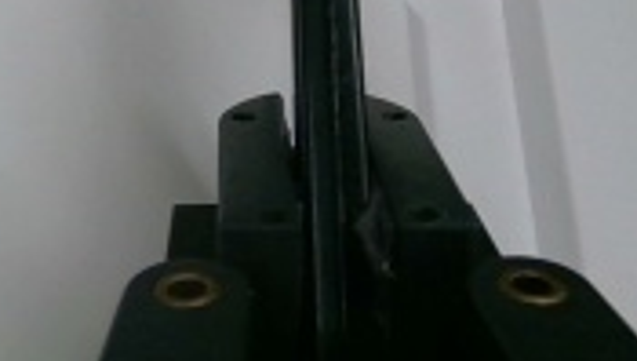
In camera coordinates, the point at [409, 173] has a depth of 8.7 cm.
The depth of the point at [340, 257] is 8.5 cm.
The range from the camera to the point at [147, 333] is 6.5 cm.
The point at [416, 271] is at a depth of 7.8 cm.
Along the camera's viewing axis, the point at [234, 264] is 7.8 cm out.
